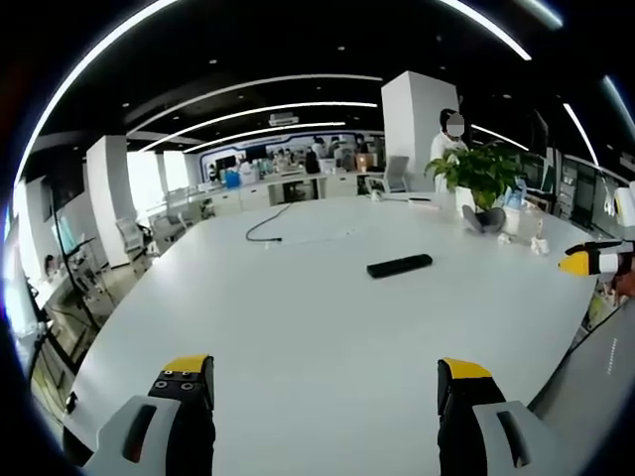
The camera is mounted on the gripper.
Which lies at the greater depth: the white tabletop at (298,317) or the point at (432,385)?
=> white tabletop at (298,317)
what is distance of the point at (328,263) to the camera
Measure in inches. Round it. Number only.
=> 19
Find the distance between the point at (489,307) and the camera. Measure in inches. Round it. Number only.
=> 11
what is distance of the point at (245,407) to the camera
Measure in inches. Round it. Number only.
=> 7
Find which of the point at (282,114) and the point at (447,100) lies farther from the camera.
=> point at (282,114)
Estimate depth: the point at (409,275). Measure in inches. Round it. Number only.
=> 16
